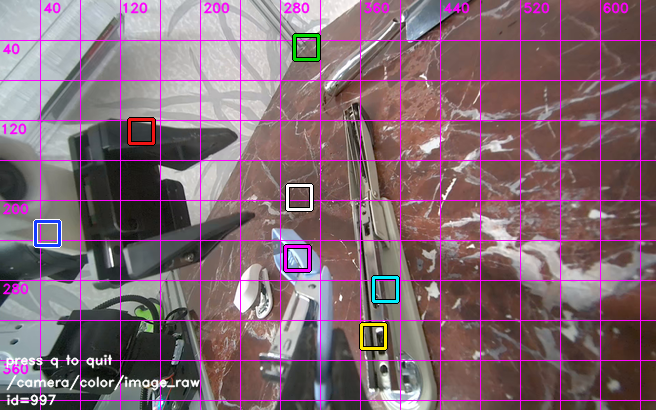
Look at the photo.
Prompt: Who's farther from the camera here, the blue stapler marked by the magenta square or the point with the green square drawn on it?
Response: point with the green square drawn on it

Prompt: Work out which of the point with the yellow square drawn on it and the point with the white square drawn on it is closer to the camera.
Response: point with the yellow square drawn on it

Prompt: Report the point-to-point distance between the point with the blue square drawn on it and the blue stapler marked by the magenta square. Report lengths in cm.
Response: 15.5

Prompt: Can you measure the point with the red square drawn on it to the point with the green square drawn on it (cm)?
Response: 63.1

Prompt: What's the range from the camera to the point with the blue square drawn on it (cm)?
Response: 14.3

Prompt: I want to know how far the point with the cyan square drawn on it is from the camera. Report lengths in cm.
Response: 16.3

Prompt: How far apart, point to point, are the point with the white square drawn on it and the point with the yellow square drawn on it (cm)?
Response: 22.0

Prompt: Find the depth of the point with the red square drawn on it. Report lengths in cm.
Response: 15.6

